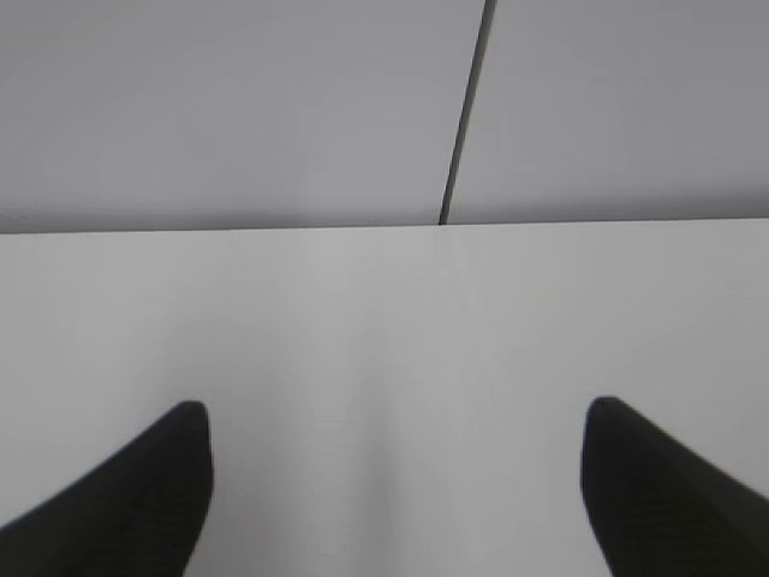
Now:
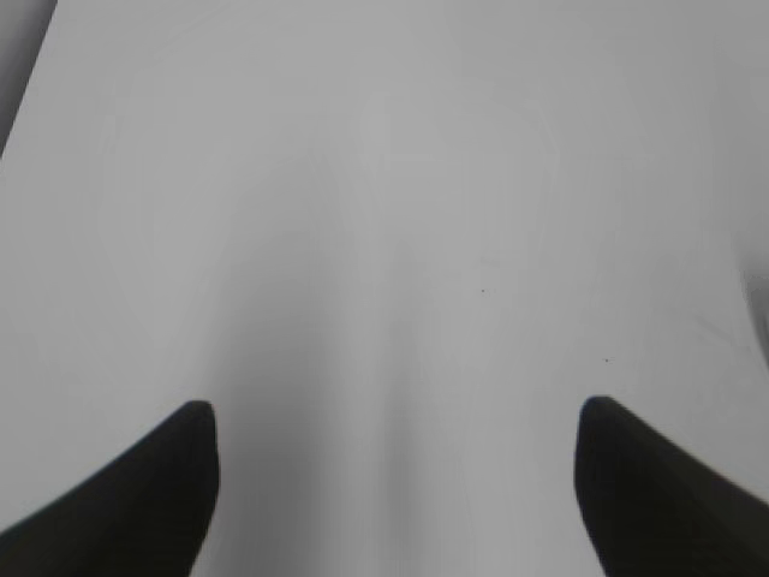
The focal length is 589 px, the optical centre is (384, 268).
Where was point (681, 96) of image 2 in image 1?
[677, 426]
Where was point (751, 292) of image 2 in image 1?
out of view
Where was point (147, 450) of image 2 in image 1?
on the gripper
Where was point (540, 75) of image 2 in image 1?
[477, 390]
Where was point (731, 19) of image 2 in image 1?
[715, 291]
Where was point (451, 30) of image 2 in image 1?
[350, 313]
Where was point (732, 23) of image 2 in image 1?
[718, 297]
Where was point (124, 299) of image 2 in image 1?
out of view
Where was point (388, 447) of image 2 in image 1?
out of view
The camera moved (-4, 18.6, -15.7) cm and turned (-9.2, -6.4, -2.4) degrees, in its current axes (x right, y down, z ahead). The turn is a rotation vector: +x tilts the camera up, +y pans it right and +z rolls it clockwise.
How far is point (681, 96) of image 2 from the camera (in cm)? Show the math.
In image 1: (677, 426)
Lens distortion: small
Without the rotation = (677, 426) rotated by (9.2, 6.4, 2.4) degrees = (748, 348)
Parallax in y = 348 - 96 = 252 px
Pixels from centre = 348 - 268 = 80 px
Depth = (focal length · move down - pixels from centre · move ahead) / parallax = (589 · 18.6 - 80 · (-15.7)) / 252 = (10955.4 - (-1256)) / 252 = 12211.4 / 252 = 48.5 cm
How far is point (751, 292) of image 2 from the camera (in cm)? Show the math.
In image 1: out of view, so can't triangulate
Depth by eye ≈ 40.0 cm
